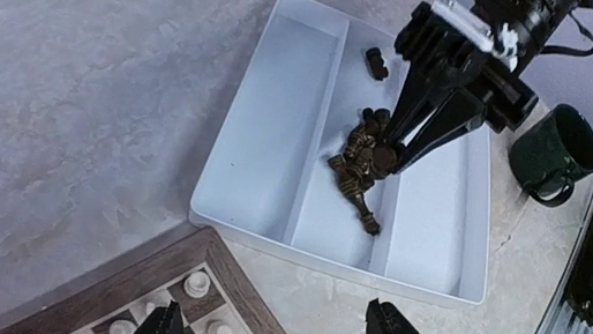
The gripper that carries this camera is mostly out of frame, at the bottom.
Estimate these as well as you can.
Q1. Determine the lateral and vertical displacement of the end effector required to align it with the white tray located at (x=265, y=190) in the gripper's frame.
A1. Left: 0.3 cm; down: 11.5 cm.

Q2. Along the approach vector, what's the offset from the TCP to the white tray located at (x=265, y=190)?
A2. 22.0 cm.

